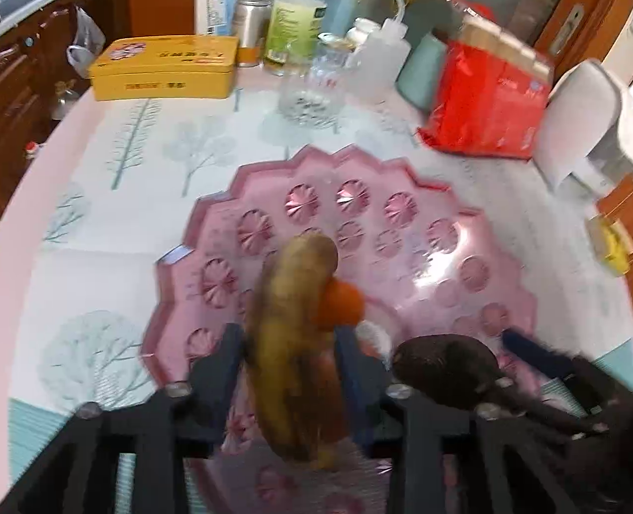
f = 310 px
Query: Straight-line distance, the dark avocado seen at <444, 366> to the red package seen at <485, 102>, in mm?
Result: The distance from the dark avocado seen at <444, 366> to the red package seen at <485, 102> is 354mm.
Query: Is the pink scalloped fruit tray seen at <410, 216> more in the foreground than the brown-spotted banana seen at <296, 342>?
Result: no
Query: What distance is the red package seen at <485, 102> from the camera at, in mm?
Result: The camera sees the red package seen at <485, 102> at a depth of 328mm.
Query: From where the camera sits, does the dark avocado seen at <444, 366> lie nearer than the yellow tin seen at <167, 67>?
Result: yes
Query: Which object has the greater depth, the point at <537, 344> or the point at <521, 111>?
Result: From the camera's viewpoint, the farther of the point at <537, 344> and the point at <521, 111> is the point at <521, 111>.
Query: Find the distance between the point at <251, 260> and the camera. In mm, please.
Result: From the viewpoint of this photo, the point at <251, 260> is 195mm away.
Query: Is the point at <499, 266> nearer to the camera than the point at <240, 431>, or the other way round?
Result: The point at <240, 431> and the point at <499, 266> differ in depth, and the closer of them is the point at <240, 431>.
